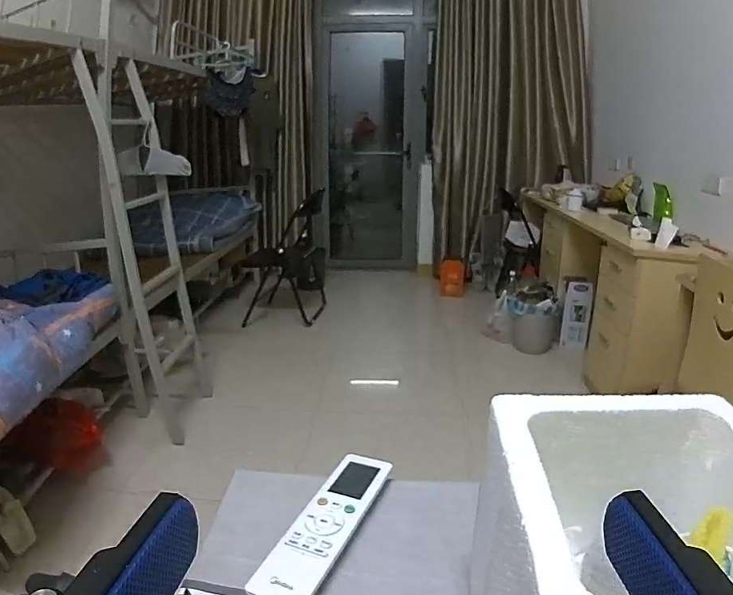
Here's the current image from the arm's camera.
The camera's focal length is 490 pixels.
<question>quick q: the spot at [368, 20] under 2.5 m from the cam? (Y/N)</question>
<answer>N</answer>
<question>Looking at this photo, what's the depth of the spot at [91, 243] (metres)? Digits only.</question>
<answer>1.68</answer>
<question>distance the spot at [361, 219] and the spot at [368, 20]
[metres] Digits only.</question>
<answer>1.62</answer>
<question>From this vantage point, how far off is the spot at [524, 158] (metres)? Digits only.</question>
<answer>3.48</answer>
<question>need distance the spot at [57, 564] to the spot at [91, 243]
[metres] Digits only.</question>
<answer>1.15</answer>
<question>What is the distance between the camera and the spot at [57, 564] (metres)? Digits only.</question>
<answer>1.08</answer>
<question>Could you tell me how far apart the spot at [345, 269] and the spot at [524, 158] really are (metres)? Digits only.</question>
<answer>1.67</answer>
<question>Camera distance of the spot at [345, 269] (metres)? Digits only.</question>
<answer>4.01</answer>
